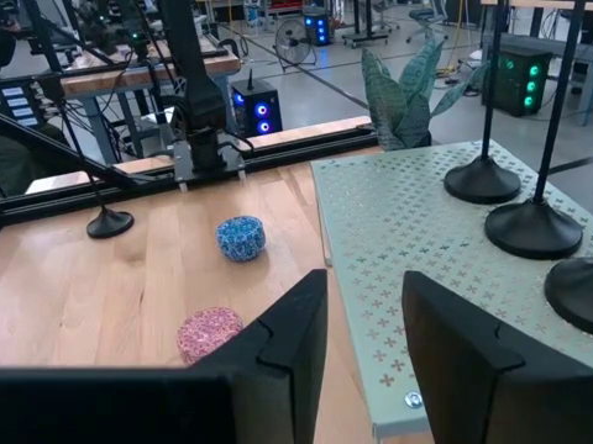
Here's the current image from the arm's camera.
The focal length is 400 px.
- the spot at pixel [368, 41] distance from viewpoint: 5558 millimetres
- the spot at pixel [281, 268] depth from viewpoint: 518 millimetres
- the spot at pixel [297, 206] depth value: 645 millimetres
- closer: the spot at pixel [125, 180] or the spot at pixel [576, 243]: the spot at pixel [576, 243]
- larger camera distance the spot at pixel [131, 67] or the spot at pixel [320, 68]: the spot at pixel [320, 68]
